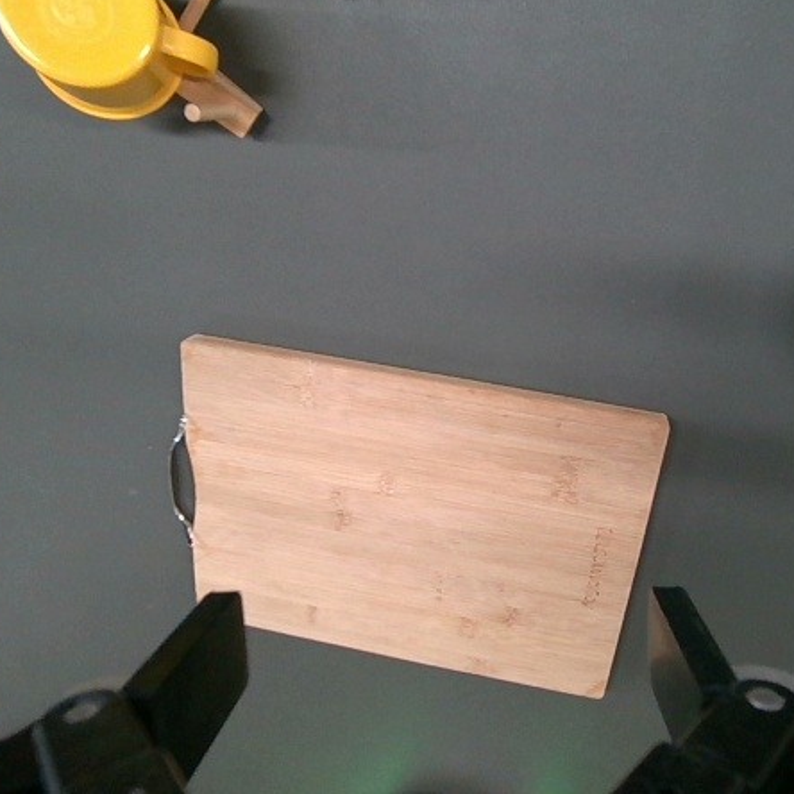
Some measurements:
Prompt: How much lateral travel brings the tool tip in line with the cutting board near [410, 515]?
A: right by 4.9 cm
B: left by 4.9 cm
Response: B: left by 4.9 cm

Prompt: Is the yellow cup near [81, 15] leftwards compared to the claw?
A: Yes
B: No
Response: A: Yes

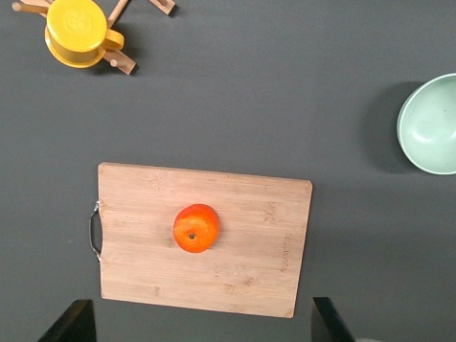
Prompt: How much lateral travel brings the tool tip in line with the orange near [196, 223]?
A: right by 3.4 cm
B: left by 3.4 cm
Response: B: left by 3.4 cm

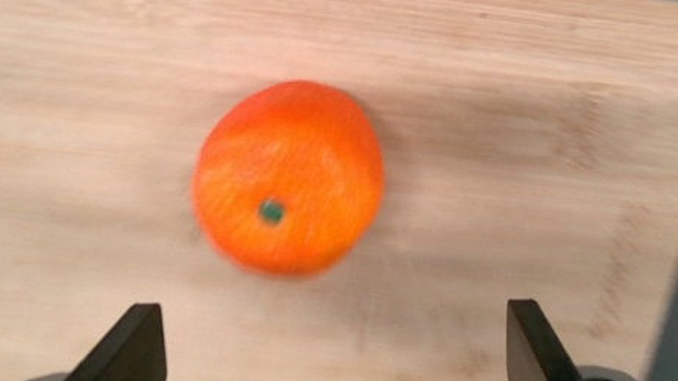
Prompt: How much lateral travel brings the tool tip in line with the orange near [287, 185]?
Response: left by 1.8 cm

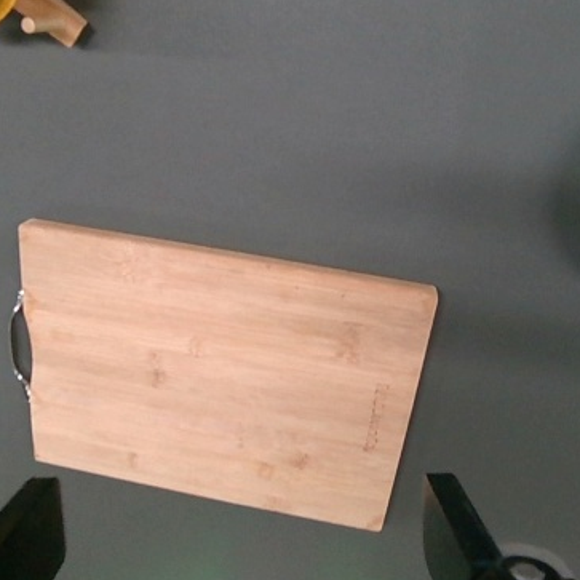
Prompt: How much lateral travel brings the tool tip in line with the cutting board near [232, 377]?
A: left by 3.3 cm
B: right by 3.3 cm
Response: A: left by 3.3 cm

